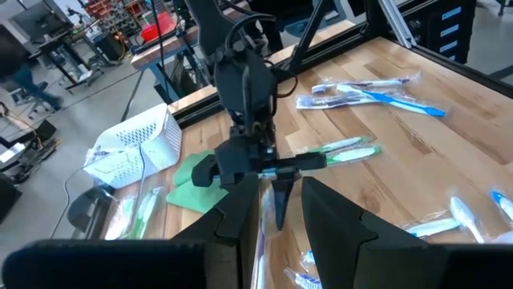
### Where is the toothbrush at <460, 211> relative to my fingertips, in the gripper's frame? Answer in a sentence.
It's 20.5 cm to the right, 10.3 cm down and 13.7 cm forward.

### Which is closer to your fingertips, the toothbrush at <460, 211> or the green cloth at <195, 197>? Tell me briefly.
My pick is the toothbrush.

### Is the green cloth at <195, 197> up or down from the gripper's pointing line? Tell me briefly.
Go down.

